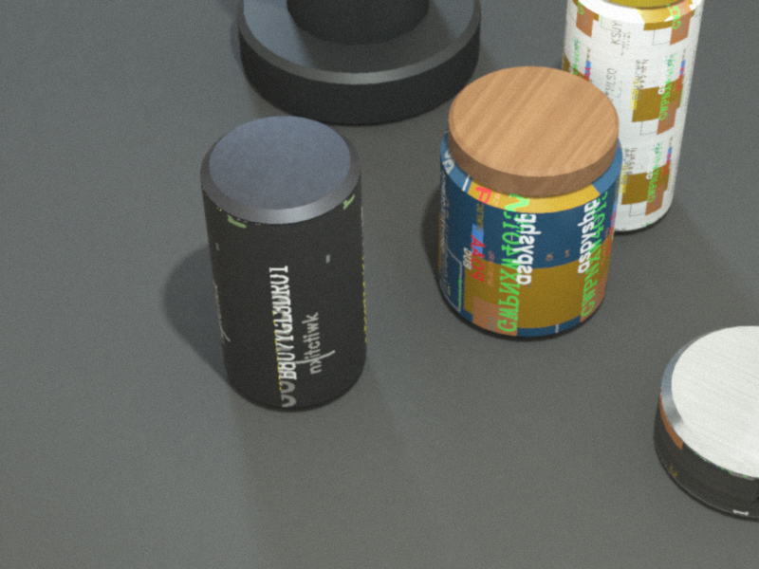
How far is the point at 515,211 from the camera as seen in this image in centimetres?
68.0

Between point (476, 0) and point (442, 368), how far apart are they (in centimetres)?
24.4

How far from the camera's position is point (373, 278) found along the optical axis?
771 millimetres

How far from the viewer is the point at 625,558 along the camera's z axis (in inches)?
25.80

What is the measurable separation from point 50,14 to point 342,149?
342 mm

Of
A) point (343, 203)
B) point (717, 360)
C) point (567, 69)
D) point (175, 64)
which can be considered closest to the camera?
point (343, 203)

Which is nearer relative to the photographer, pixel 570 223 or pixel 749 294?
pixel 570 223

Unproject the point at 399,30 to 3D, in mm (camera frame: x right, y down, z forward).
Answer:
(11, -136, 847)

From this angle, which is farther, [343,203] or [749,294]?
[749,294]

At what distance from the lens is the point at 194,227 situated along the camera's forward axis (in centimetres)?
79.9

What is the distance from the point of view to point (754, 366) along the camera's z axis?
681 millimetres

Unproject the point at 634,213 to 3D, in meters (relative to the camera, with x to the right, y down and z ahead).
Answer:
(0.125, -0.035, 0.776)

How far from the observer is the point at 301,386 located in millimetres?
699

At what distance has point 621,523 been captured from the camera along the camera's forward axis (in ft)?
2.189

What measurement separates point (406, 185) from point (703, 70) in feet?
0.624

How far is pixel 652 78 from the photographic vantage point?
716 millimetres

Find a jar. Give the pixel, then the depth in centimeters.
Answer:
(528, 200), 67.9 centimeters

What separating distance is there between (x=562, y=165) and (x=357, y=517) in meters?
0.173
